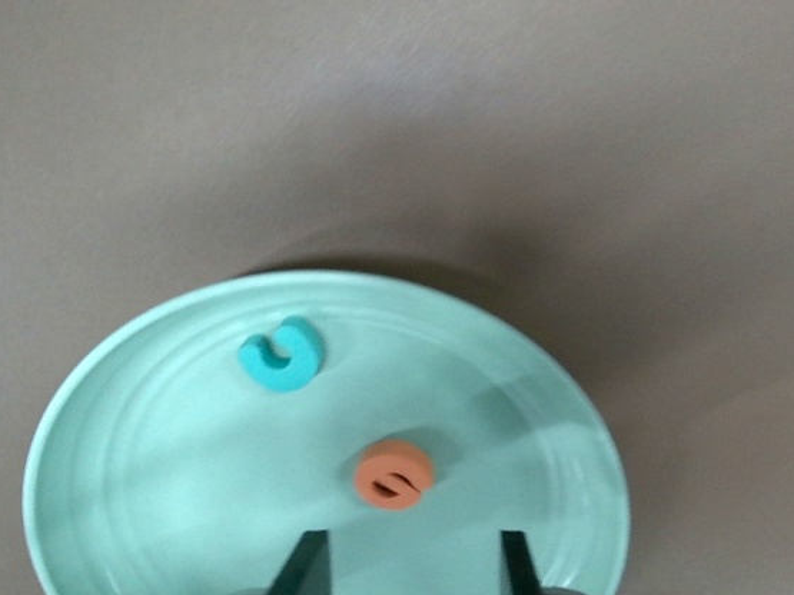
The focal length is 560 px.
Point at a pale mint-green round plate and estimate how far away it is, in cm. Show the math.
Pixel: (178, 478)
Endpoints: (25, 477), (623, 477)
Span in the image = 623 − 25 = 598 px
Actual span ≈ 18.6 cm
Depth = focal length × actual span / span in the image = 560 × 18.6 / 598 = 17.4 cm
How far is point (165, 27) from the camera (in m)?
0.148
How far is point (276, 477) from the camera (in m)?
0.196
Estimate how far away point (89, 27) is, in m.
0.147
